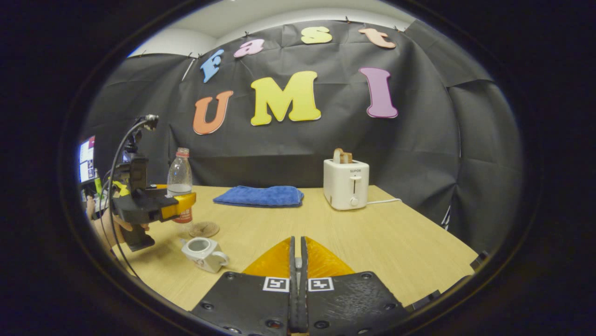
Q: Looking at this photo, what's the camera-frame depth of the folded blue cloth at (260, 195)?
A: ~24.1 inches
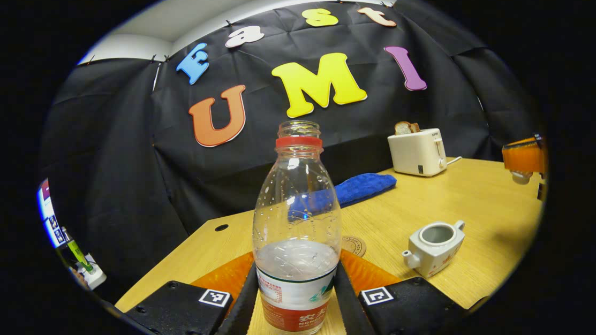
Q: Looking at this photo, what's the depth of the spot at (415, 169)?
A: ~17.7 inches
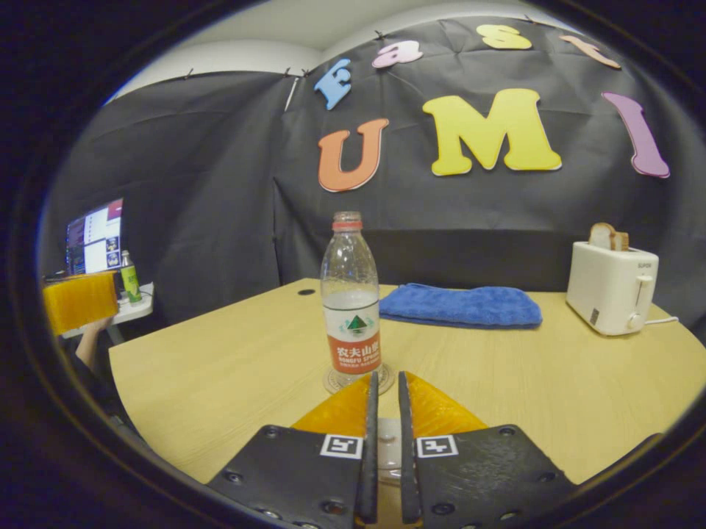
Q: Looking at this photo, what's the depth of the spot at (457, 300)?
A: ~18.7 inches
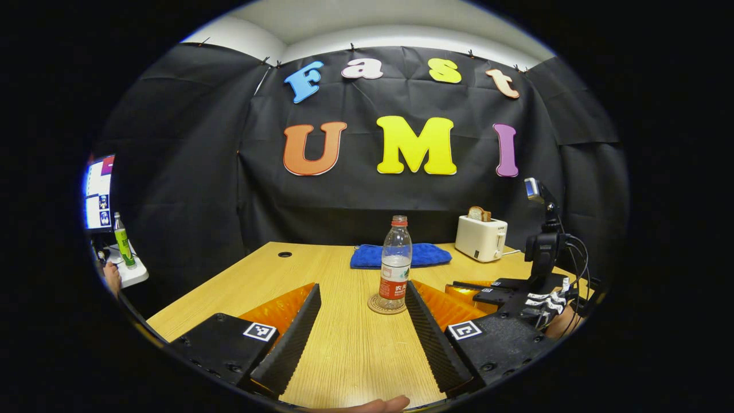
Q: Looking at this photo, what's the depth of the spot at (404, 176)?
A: ~26.8 inches
